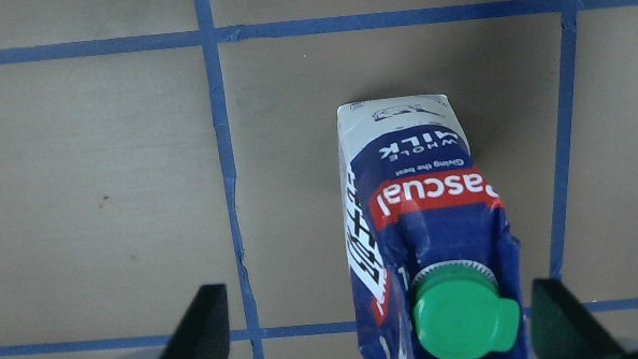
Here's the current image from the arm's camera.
> Is the cap on the gripper's line, within 0.8 in?
No.
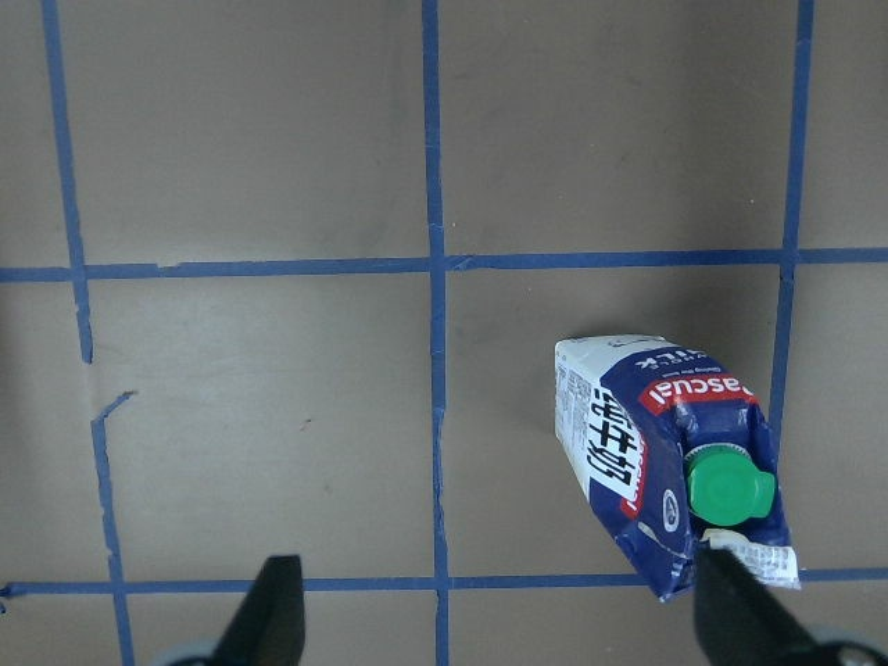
> Is the milk on the gripper's line, within 2 in?
No.
